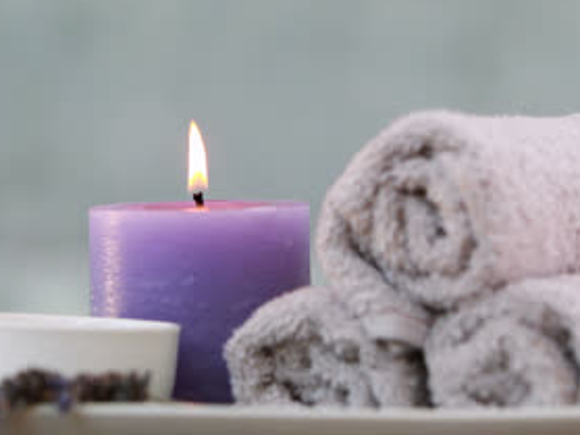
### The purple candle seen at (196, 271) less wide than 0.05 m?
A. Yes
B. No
B

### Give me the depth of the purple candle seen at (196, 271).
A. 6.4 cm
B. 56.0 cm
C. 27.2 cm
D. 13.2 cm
B

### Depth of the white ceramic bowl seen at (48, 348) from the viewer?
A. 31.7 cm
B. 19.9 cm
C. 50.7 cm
C

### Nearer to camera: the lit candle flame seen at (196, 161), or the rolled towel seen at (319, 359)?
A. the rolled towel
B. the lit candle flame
A

